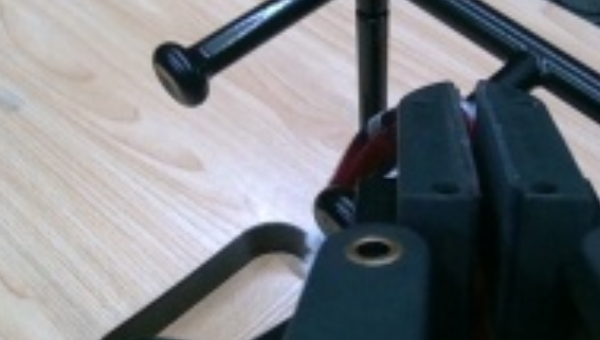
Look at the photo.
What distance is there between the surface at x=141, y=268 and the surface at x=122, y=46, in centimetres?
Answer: 14.9
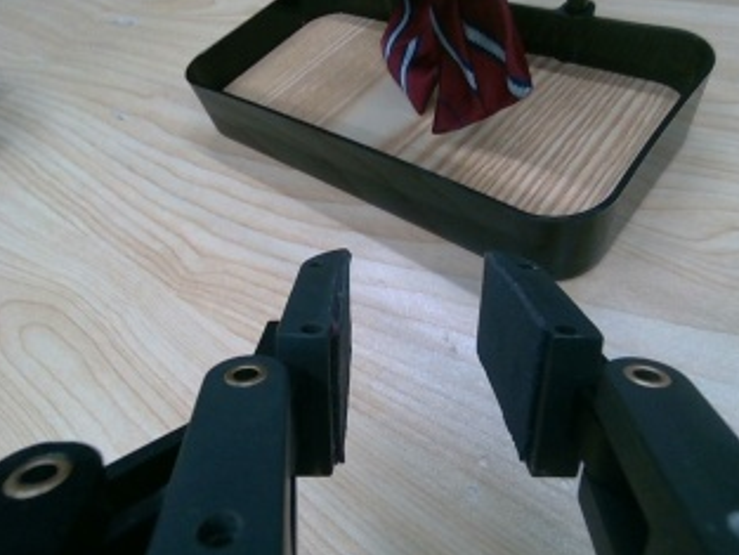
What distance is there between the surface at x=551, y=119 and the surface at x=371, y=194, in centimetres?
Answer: 7.3
